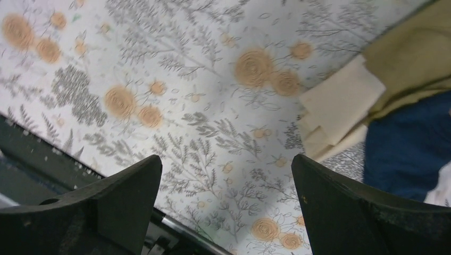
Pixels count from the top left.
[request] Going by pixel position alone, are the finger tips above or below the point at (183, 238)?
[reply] In the photo, the finger tips are above the point at (183, 238).
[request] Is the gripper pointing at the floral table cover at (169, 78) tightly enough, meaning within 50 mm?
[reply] No.
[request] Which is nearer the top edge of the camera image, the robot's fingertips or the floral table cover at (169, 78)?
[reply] The floral table cover at (169, 78) is closer to the top edge than the robot's fingertips.
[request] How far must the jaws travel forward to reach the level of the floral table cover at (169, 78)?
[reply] 143 mm more.
